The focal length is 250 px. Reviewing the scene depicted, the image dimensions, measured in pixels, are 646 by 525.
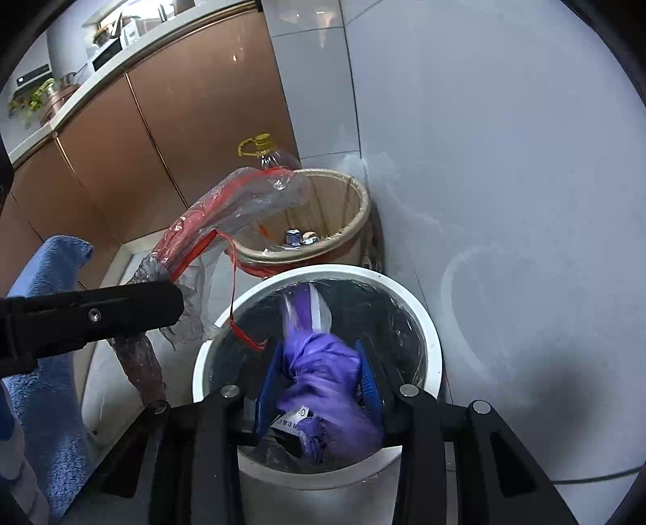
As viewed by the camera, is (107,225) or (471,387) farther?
(107,225)

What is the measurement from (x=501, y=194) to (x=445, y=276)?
0.377ft

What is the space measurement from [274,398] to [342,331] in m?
0.272

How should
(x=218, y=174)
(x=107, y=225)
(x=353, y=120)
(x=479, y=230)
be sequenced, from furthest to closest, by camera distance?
(x=107, y=225) > (x=218, y=174) > (x=353, y=120) > (x=479, y=230)

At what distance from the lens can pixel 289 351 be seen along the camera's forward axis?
0.111 metres

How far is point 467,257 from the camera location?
0.155 metres

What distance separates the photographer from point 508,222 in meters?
0.097

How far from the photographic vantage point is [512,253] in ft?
0.328

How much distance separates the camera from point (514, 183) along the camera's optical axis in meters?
0.085

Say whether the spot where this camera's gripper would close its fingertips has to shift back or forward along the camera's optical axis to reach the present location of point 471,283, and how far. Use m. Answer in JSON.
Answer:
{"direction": "forward", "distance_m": 0.025}

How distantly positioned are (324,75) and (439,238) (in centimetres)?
42.2

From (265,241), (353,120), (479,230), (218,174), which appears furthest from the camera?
(218,174)

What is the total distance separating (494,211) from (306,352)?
124mm

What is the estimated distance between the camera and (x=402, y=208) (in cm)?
30.4

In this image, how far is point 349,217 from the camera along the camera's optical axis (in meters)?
0.537

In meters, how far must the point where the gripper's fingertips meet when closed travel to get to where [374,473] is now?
0.116

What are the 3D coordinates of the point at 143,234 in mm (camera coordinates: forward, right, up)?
(877, -762, 200)

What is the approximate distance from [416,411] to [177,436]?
0.255 ft

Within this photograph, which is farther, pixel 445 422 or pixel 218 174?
pixel 218 174

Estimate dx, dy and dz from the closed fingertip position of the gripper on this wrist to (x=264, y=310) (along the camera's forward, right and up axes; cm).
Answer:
(18.5, -7.1, -0.2)

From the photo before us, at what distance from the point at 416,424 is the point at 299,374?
52 mm

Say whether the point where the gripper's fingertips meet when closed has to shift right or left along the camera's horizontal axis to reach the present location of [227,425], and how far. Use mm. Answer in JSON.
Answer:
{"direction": "left", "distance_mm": 29}

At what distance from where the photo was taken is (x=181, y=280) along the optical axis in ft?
0.359

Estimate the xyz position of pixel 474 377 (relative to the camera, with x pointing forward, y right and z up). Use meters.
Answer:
(0.158, 0.122, -0.076)

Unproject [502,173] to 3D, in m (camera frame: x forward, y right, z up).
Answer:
(0.092, 0.093, 0.054)

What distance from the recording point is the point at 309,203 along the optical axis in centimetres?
58.2

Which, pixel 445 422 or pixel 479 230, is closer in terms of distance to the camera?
pixel 445 422
